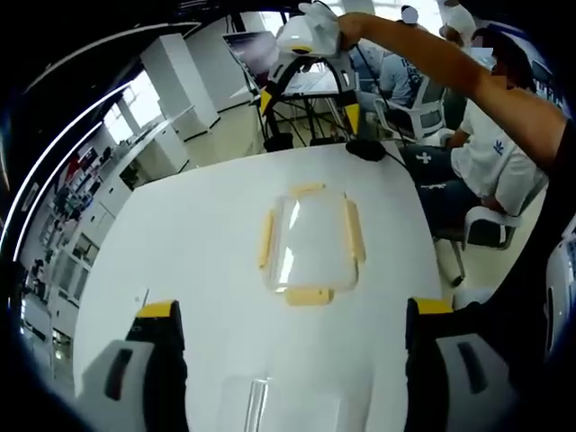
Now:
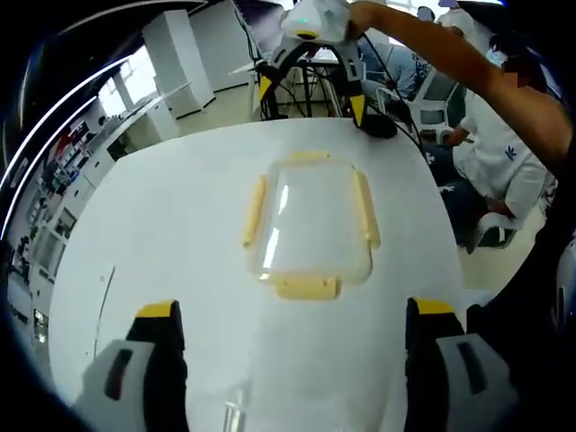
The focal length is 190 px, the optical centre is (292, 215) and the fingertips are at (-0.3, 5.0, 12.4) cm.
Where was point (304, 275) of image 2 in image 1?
[304, 287]
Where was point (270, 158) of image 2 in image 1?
[275, 189]
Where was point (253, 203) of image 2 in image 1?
[264, 233]
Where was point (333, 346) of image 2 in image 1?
[328, 340]
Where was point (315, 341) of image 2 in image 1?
[314, 337]
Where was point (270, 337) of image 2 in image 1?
[281, 335]
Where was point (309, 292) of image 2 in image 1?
[308, 299]
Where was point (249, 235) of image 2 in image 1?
[263, 259]
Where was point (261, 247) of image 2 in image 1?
[272, 267]
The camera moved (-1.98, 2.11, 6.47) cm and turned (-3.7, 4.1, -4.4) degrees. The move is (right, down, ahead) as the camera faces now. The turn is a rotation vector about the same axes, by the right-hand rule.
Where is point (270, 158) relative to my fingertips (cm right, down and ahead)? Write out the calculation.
In image 1: (275, 189)
Lens distortion: too large to triangulate
Estimated depth: about 33.8 cm
Right of the camera: about -4.1 cm
Down from the camera: about -10.4 cm
Offset = (right, down, depth) - fingertips = (-4.1, -10.4, 33.8) - (-0.3, 5.0, 12.4) = (-3.8, -15.4, 21.4) cm
Would the fingertips close on that exact spot? no
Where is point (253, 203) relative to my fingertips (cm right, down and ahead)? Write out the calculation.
In image 1: (264, 233)
Lens distortion: small
Without the rotation = (264, 233) rotated by (3.7, -4.1, 4.4) degrees = (249, 218)
Shift in y = 218 - 203 = 15 px
Pixels from centre = 218 - 215 = 3 px
Depth = (focal length * move down - pixels from centre * move ahead) / shift = (190 * 2.11 - 3 * 6.47) / 15 = (400.9 - 19.41) / 15 = 381.49 / 15 = 25.4 cm
Right of the camera = (x - centre x) * depth / focal length = (253 - 292) * 25.4 / 190 = -5.2 cm
Down from the camera = (y - centre y) * depth / focal length = (203 - 215) * 25.4 / 190 = -1.6 cm
Offset = (right, down, depth) - fingertips = (-5.2, -1.6, 25.4) - (-0.3, 5.0, 12.4) = (-4.9, -6.6, 13.0) cm
Would the fingertips close on that exact spot? no
